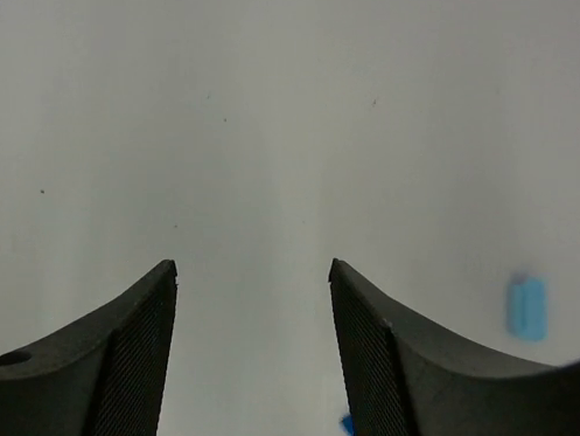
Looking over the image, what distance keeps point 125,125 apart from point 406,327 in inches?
13.14

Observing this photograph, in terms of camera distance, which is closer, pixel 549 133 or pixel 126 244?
pixel 126 244

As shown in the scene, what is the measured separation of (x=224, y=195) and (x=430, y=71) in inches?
8.10

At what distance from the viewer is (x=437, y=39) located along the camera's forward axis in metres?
0.40

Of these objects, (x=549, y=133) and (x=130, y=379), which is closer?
(x=130, y=379)

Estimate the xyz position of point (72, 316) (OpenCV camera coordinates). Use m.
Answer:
(-0.164, 0.074, 0.335)

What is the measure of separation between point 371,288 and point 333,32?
33.4cm

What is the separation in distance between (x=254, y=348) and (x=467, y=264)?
175 millimetres

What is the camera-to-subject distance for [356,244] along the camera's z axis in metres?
0.36

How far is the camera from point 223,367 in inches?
13.19

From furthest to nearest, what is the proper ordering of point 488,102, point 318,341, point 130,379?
point 488,102 > point 318,341 > point 130,379

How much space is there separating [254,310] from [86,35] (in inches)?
10.97

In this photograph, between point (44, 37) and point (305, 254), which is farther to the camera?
point (44, 37)

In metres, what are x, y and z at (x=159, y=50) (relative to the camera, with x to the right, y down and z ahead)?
(-0.114, -0.145, 0.386)

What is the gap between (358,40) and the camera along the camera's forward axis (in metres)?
0.40

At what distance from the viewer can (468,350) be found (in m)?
0.08

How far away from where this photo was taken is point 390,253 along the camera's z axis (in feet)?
1.18

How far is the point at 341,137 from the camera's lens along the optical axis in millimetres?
379

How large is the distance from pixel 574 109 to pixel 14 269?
0.48 m

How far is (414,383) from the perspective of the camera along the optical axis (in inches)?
2.88

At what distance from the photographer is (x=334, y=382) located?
0.34 m

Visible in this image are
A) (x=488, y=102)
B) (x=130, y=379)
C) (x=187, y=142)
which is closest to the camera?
(x=130, y=379)

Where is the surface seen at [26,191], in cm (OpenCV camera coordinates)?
(-21.3, -2.2, 35.3)
